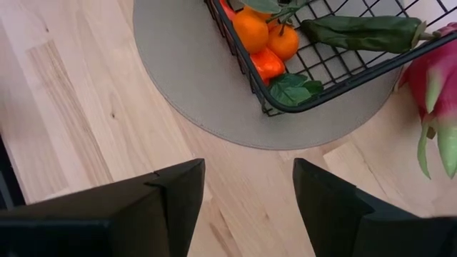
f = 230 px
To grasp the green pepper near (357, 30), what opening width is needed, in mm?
approx. 36 mm
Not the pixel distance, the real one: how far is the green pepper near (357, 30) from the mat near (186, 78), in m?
approx. 0.21 m
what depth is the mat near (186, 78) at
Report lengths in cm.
approx. 30 cm
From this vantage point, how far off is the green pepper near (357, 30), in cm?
approx. 27 cm
